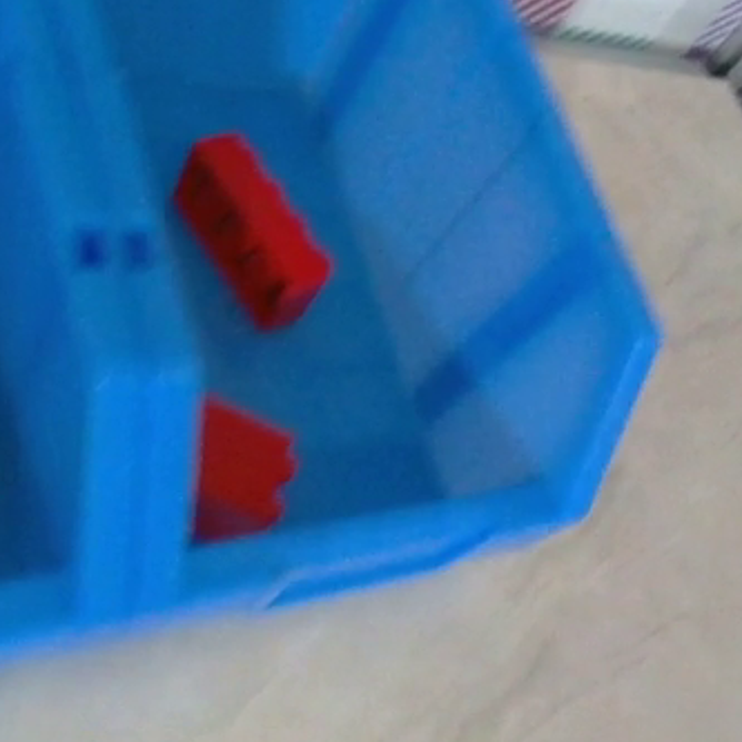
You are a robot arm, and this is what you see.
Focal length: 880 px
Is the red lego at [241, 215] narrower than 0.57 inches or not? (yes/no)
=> No.
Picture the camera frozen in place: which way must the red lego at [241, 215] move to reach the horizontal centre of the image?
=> right
